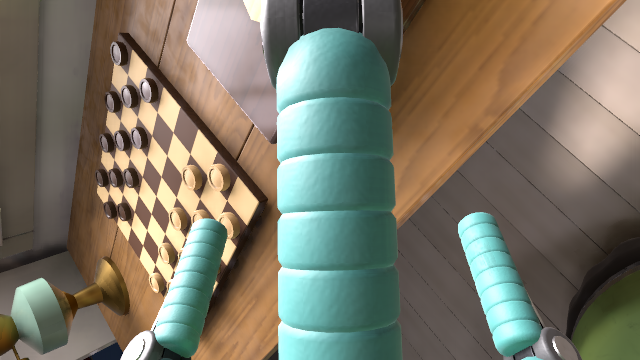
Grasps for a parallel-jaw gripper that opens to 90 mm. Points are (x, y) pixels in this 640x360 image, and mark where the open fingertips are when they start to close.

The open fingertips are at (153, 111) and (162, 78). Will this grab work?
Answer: No

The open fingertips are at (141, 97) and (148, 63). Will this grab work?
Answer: No

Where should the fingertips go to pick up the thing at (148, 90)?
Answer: [[147, 68], [155, 111]]

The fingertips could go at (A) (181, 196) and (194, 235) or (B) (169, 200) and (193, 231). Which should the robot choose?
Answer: B

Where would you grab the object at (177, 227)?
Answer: [[173, 199], [187, 237]]

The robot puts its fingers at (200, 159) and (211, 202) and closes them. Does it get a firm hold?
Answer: No

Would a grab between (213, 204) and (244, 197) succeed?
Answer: No

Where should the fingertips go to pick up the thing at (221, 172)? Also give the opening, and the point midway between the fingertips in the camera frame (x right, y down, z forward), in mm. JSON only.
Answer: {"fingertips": [[214, 153], [228, 199]], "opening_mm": 50, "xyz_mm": [-104, -3, 421]}

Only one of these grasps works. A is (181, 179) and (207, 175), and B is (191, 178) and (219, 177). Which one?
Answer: A

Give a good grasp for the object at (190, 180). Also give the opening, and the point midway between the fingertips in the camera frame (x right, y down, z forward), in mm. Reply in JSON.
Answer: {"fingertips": [[188, 156], [200, 198]], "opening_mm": 50, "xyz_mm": [-144, -3, 456]}

